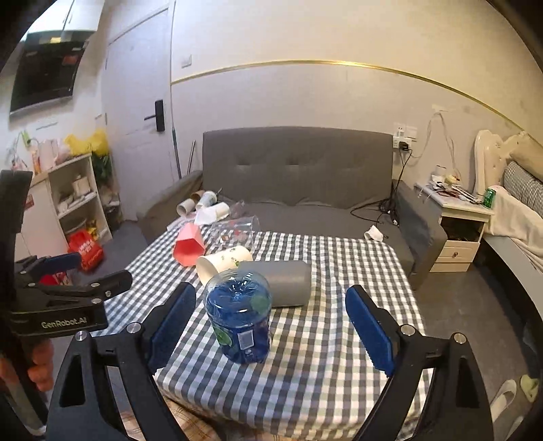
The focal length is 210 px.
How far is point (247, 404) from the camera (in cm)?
17.1
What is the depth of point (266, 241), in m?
0.477
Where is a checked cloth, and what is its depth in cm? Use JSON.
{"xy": [317, 385], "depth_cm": 19.0}
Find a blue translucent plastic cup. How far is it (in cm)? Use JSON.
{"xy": [238, 299], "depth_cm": 18.9}
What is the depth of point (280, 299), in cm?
28.2
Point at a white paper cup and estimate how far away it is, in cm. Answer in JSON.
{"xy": [210, 265], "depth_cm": 31.7}
